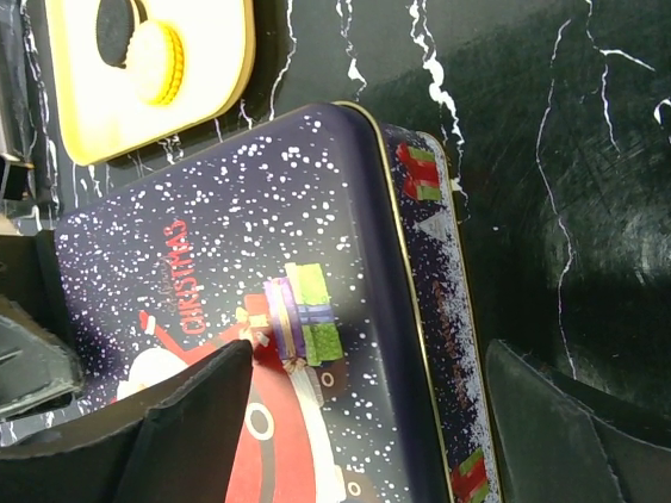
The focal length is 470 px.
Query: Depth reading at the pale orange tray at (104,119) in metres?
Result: 0.335 meters
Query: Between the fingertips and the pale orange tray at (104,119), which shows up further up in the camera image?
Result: the pale orange tray at (104,119)
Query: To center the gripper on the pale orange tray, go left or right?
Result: left
